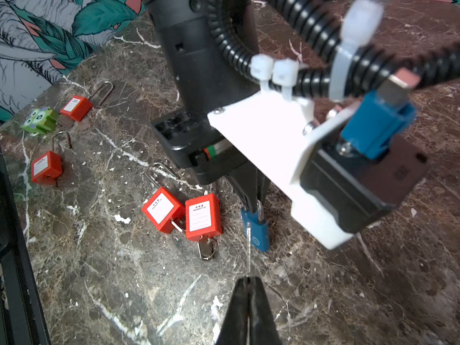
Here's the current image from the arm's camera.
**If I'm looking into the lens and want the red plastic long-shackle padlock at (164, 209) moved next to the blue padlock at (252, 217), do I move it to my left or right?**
left

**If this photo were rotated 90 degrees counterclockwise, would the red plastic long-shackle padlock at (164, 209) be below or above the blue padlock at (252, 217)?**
below

